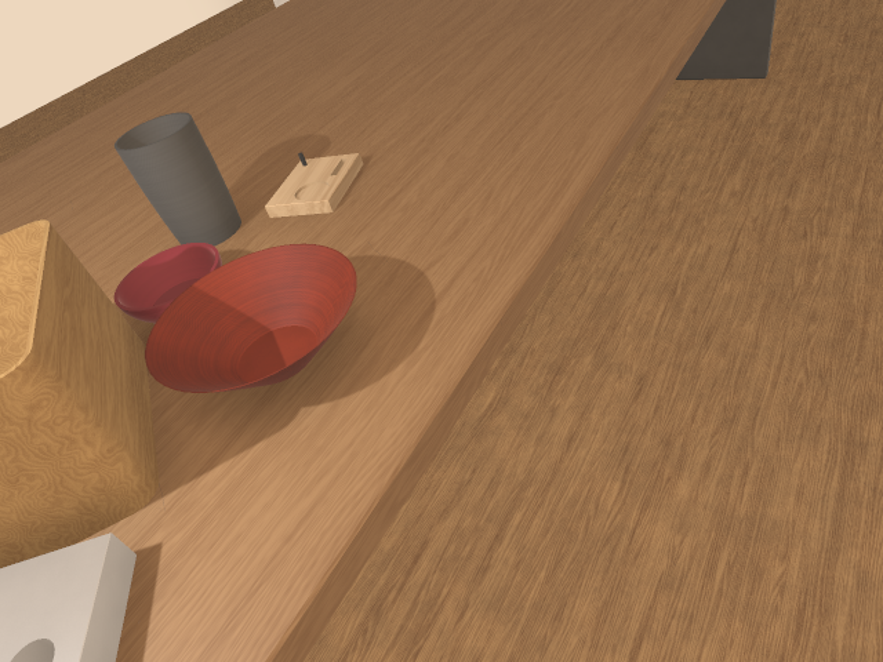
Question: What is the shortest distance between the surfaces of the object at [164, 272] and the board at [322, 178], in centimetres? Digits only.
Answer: 9.4

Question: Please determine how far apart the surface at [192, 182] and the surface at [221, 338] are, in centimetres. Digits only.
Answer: 19.9

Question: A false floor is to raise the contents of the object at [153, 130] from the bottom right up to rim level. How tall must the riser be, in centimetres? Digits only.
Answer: 11.5

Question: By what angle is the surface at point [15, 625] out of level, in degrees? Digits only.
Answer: 0

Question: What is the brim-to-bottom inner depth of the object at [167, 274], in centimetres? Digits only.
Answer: 2.9

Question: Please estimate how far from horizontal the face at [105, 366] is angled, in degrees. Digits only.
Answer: 90

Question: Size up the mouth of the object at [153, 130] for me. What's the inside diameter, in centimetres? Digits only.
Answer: 7.3

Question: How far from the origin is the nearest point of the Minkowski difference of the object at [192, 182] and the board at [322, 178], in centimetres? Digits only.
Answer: 3.3

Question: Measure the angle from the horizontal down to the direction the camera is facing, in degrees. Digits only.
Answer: 41

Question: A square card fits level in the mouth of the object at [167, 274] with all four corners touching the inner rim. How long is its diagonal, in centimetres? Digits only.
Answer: 9.2

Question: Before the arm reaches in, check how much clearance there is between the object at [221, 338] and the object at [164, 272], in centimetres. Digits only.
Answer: 2.7

